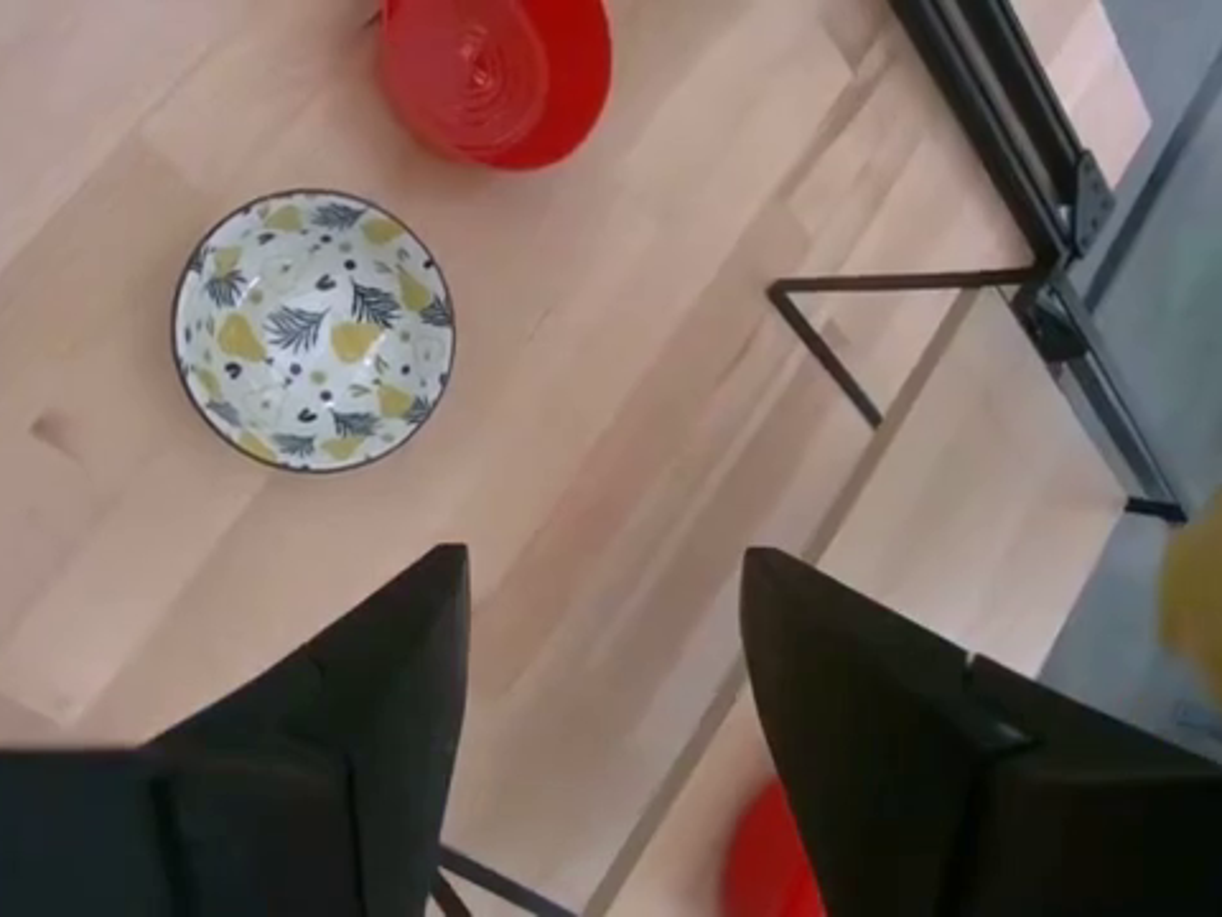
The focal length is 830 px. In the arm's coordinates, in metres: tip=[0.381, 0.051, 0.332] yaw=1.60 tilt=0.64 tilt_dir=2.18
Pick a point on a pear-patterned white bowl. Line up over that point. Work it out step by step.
Pear-patterned white bowl: pixel (314, 304)
Where the gripper would land: (184, 483)
Error right in the picture ≈ 0.057 m
Error up in the picture ≈ 0.085 m
Picture right, in the arm's axes = (cos(yaw), sin(yaw)) = (cos(1.60), sin(1.60)) = (-0.029, 1.000)
Picture up, in the arm's axes = (-sin(yaw), cos(yaw)) = (-1.000, -0.029)
Move = error right × picture right + error up × picture up = 0.057 × (-0.029, 1.000) + 0.085 × (-1.000, -0.029) = (-0.087, 0.055) m
New position = tip + move = (0.381, 0.051) + (-0.087, 0.055) = (0.294, 0.106) m
Distance to move = √((-0.087)² + 0.055²) = 0.103 m
Already lined up (within 0.02 m)? 0.103 ≥ 0.02, so no
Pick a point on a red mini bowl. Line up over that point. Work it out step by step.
Red mini bowl: pixel (495, 64)
Where the gripper would land: (184, 483)
Error right in the picture ≈ 0.148 m
Error up in the picture ≈ 0.216 m
Picture right, in the arm's axes = (cos(yaw), sin(yaw)) = (cos(1.60), sin(1.60)) = (-0.029, 1.000)
Picture up, in the arm's axes = (-sin(yaw), cos(yaw)) = (-1.000, -0.029)
Move = error right × picture right + error up × picture up = 0.148 × (-0.029, 1.000) + 0.216 × (-1.000, -0.029) = (-0.220, 0.142) m
New position = tip + move = (0.381, 0.051) + (-0.220, 0.142) = (0.161, 0.193) m
Distance to move = √((-0.220)² + 0.142²) = 0.262 m
Already lined up (within 0.02 m)? 0.262 ≥ 0.02, so no
